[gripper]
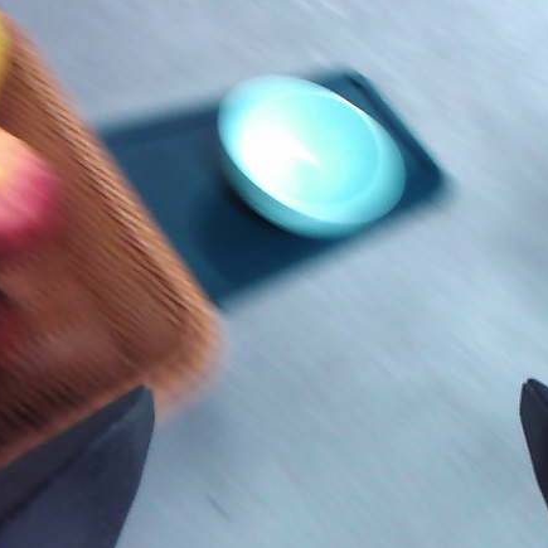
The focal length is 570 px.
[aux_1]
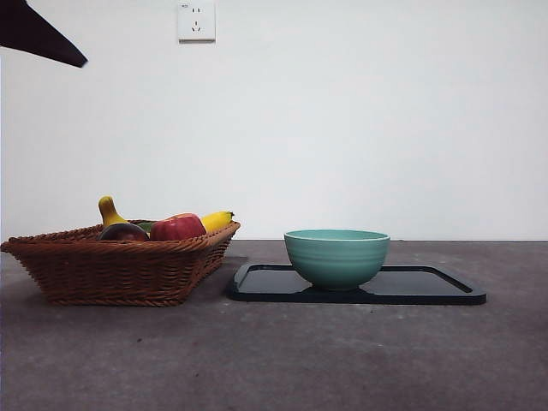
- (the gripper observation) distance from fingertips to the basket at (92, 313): 0.254 m
